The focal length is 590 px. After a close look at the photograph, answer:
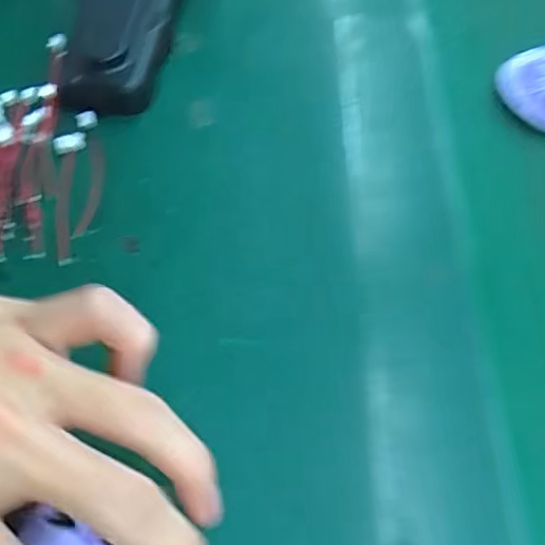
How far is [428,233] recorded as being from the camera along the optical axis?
30.3 centimetres

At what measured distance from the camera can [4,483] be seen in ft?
0.532

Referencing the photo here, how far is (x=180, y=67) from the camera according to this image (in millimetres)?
318

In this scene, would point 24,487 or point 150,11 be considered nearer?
point 24,487

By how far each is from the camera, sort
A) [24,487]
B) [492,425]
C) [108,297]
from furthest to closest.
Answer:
[492,425] → [108,297] → [24,487]

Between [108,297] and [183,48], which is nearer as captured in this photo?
[108,297]

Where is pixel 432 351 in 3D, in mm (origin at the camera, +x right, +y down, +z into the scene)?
(78, 37, 302)

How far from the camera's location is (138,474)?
0.179 metres

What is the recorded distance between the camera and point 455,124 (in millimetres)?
315

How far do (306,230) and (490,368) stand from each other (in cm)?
11.0

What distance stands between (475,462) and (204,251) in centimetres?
16.1

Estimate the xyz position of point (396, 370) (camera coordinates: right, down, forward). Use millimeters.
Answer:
(61, 47, 305)

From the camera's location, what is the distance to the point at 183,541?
18.5cm

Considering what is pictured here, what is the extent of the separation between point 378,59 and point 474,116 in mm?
61

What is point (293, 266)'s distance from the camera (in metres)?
0.301

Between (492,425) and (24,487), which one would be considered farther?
(492,425)

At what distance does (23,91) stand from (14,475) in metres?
0.214

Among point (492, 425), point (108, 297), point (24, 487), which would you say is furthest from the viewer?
point (492, 425)

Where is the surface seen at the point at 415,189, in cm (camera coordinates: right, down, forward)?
(7.3, -4.3, 30.2)

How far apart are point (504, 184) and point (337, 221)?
0.092 meters

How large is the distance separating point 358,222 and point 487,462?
0.126 meters

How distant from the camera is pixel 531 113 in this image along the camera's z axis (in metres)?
0.315

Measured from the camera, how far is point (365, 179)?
0.976ft
